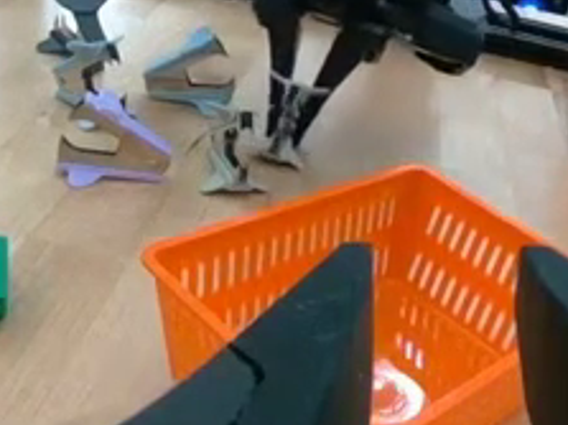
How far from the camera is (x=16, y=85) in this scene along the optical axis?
0.512 metres

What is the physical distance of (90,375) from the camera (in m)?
0.317

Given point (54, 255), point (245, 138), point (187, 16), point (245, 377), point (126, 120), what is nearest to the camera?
point (245, 377)

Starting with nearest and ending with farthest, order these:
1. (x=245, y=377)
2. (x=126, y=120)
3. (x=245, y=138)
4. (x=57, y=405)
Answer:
(x=245, y=377), (x=57, y=405), (x=126, y=120), (x=245, y=138)

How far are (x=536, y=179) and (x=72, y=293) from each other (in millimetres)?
299

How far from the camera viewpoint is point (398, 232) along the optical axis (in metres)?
0.380

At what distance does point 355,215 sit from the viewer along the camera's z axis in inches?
14.01

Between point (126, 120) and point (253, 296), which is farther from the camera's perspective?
point (126, 120)

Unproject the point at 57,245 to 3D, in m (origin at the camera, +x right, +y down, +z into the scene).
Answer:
(-0.100, 0.014, 0.383)

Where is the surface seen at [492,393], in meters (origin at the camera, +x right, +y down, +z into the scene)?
(0.075, 0.064, 0.292)

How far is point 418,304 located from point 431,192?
0.172 ft

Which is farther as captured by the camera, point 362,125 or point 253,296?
point 362,125

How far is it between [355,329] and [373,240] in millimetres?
293

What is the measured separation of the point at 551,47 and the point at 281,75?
345 millimetres

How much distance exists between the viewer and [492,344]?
1.172 ft

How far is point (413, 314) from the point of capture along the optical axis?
14.79 inches

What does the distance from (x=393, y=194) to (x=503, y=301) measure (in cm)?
6.7

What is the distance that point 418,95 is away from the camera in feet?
1.977

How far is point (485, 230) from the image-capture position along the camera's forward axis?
0.360 m

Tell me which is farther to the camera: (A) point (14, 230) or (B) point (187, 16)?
(B) point (187, 16)

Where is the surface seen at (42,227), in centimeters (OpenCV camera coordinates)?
(-10.9, 0.6, 39.2)

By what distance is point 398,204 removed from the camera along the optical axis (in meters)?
0.373

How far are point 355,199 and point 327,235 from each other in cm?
2.0
